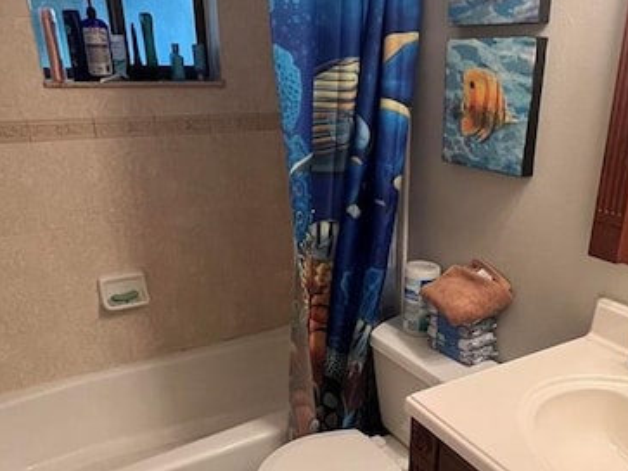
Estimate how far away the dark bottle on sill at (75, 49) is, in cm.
185.4
